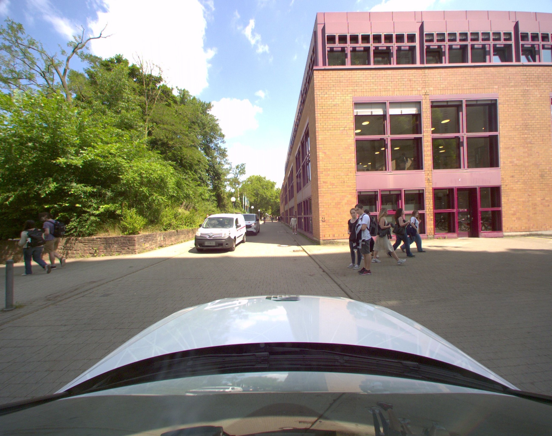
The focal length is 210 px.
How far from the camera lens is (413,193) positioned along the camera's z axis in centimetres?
1103

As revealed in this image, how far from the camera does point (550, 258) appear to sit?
595 cm

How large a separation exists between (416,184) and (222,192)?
117ft

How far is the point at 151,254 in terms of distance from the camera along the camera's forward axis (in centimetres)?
896

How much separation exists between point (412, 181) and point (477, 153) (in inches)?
226

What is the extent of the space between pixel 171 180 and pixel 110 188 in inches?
111

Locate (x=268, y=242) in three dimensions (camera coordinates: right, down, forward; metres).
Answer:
(-0.74, 1.62, 12.99)

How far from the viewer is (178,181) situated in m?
14.5

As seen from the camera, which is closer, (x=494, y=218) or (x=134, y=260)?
(x=134, y=260)

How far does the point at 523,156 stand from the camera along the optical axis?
438 inches

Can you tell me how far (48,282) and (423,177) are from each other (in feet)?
49.6

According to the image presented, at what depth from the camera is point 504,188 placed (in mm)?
11099

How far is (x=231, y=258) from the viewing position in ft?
26.3

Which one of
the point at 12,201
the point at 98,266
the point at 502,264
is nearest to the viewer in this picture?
the point at 502,264

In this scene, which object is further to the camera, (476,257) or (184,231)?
(184,231)

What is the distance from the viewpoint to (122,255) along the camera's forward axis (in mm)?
8936

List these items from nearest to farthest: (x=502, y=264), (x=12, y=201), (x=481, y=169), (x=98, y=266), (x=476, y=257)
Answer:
(x=502, y=264) < (x=476, y=257) < (x=98, y=266) < (x=12, y=201) < (x=481, y=169)

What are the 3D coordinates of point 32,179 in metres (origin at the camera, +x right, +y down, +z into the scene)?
(-9.93, -1.48, 8.28)

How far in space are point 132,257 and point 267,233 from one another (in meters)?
13.2

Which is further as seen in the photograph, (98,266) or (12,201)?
(12,201)

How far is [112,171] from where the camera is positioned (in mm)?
8925

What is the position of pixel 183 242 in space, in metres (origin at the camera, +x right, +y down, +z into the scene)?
(-6.24, 1.67, 13.45)

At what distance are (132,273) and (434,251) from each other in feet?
33.2
